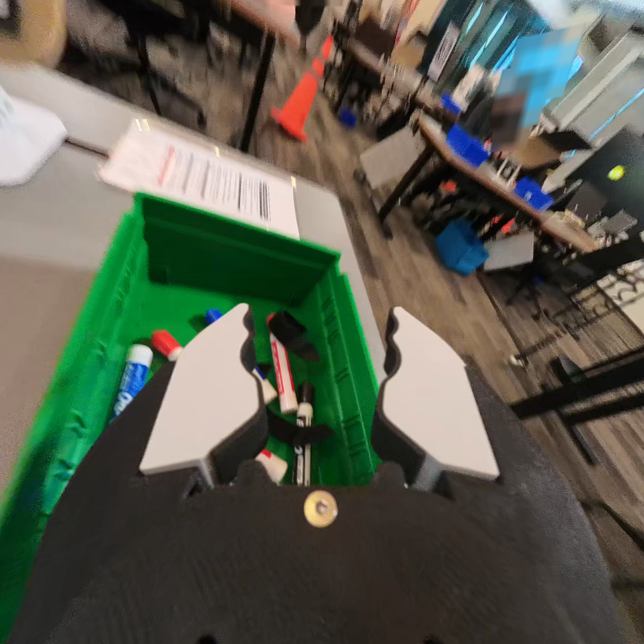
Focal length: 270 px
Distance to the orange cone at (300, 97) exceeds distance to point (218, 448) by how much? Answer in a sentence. My estimate is 234.2 cm.
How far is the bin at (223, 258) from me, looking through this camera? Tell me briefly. Estimated at 30.1 cm.
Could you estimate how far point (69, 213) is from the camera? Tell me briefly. 30.7 cm from the camera.
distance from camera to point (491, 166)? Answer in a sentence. It's roughly 215.0 cm from the lens.
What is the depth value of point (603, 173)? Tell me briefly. Roughly 447.5 cm.
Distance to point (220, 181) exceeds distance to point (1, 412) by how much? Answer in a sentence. Point (220, 181) is farther by 27.4 cm.
